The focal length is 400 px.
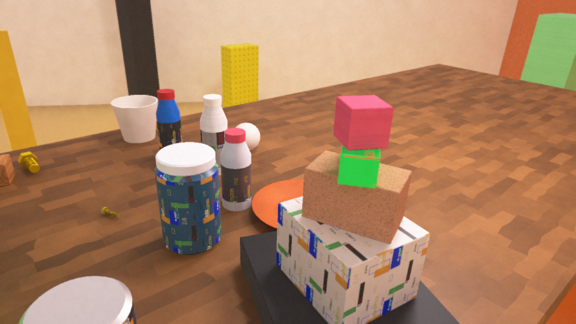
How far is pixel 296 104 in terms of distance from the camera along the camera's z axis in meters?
1.111

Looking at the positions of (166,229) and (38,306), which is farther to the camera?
(166,229)

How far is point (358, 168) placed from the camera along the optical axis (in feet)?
1.064

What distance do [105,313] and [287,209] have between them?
7.14 inches

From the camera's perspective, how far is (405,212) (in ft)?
2.037

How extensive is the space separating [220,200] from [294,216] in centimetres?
27.6

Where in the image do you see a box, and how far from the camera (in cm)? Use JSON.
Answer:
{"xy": [349, 265], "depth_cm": 32.1}

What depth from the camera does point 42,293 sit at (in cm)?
44.2

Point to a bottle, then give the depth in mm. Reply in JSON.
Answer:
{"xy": [168, 119], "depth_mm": 714}

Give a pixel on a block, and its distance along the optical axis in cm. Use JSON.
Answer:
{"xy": [362, 122], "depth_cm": 31.8}

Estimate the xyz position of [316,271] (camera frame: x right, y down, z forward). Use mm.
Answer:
(26, 101, 365)

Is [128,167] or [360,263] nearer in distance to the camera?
[360,263]

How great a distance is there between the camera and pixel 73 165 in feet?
2.382

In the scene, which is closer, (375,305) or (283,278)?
(375,305)

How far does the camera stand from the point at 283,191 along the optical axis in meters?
0.647

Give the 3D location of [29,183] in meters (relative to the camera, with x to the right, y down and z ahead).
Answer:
(-0.432, 0.036, 0.661)

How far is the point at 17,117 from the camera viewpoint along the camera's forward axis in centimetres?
220.9

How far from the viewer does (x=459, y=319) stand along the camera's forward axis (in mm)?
429

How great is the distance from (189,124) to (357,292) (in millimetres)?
697

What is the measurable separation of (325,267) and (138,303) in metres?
0.223

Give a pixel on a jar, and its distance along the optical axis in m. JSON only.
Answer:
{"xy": [188, 197], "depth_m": 0.468}
